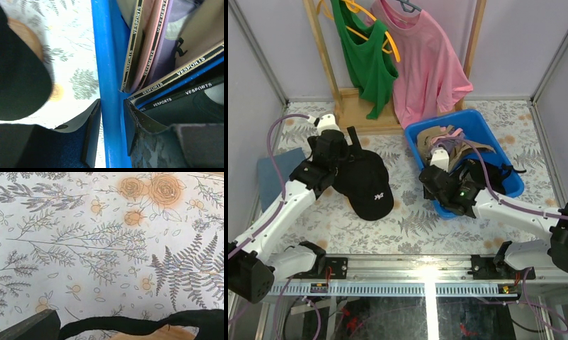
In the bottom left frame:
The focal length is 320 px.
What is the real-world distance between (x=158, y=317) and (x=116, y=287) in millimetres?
57

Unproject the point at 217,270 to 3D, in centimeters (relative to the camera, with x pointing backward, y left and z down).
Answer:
(-36.5, -12.6, 1.7)

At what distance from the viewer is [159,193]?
0.388m

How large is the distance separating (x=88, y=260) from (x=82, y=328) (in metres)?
0.076

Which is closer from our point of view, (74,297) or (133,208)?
(74,297)

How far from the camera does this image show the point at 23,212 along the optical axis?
0.375 m

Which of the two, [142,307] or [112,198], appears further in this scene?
[112,198]

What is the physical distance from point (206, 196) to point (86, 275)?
18.0 cm

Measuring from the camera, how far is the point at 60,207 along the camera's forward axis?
0.378 meters

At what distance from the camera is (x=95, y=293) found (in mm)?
353

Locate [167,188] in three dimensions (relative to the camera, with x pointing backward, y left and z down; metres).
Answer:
(-0.391, -0.070, -0.084)

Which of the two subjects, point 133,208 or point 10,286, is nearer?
point 10,286

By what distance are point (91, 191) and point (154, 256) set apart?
0.107 meters

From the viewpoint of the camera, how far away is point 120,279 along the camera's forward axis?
0.358 m

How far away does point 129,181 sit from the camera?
39.1cm

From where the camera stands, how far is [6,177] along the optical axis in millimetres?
385

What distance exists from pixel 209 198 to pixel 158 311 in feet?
0.521

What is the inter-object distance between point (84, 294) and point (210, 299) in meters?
0.145

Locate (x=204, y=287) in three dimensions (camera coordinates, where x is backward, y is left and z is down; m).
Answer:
(-0.359, -0.110, 0.038)

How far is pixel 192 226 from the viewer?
14.90 inches

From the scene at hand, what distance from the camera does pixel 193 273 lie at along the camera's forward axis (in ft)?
1.191
